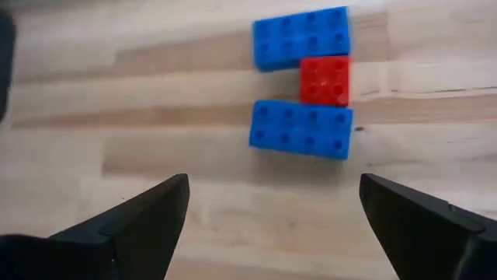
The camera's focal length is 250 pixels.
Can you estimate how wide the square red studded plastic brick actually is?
3.1 cm
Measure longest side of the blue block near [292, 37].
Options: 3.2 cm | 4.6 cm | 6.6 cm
6.6 cm
